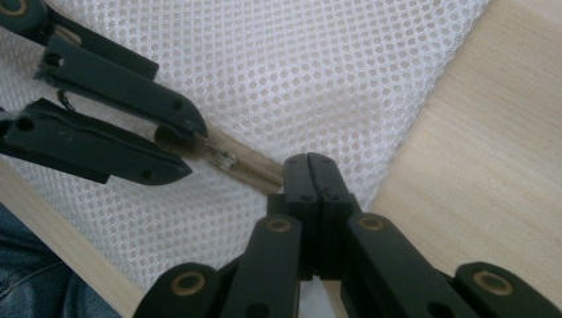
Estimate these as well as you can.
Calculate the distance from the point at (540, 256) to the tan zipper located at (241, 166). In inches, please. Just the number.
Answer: 4
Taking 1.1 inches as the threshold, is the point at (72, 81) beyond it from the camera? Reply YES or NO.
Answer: YES.
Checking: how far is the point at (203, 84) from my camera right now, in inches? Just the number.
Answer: 5
